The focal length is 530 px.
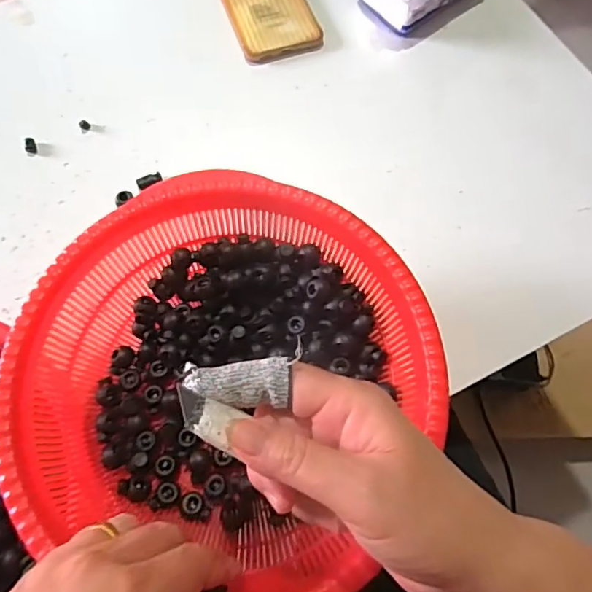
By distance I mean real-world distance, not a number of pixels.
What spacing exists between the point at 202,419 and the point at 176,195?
15.7 centimetres

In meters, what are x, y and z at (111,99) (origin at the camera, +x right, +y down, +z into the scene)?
(-0.163, -0.174, 0.449)

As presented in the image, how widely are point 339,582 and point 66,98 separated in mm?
424

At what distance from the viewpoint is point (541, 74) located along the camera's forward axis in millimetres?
458

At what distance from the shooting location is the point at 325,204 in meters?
0.325

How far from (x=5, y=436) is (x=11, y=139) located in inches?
10.81

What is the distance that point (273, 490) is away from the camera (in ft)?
0.743

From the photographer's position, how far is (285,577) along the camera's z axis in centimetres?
29.2

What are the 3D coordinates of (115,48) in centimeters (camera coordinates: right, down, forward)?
(-16.8, -23.1, 46.8)

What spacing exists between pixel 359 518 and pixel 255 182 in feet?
0.669

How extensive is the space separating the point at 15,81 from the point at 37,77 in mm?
20

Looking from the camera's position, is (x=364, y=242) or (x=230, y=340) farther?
(x=230, y=340)

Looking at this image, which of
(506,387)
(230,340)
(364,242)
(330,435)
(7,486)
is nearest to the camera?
(330,435)

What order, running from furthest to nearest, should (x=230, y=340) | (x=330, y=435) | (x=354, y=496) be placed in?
1. (x=230, y=340)
2. (x=330, y=435)
3. (x=354, y=496)

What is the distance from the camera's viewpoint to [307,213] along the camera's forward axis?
1.067 ft

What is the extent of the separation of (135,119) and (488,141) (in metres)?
0.303

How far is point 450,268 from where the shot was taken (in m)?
0.432

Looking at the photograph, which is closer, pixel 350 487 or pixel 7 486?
pixel 350 487

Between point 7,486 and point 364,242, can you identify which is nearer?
point 7,486

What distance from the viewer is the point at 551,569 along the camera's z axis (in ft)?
0.711

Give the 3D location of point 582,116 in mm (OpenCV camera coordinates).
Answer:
(250, -157, 447)

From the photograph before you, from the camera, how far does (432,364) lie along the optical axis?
0.293m

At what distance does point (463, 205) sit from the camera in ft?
1.397
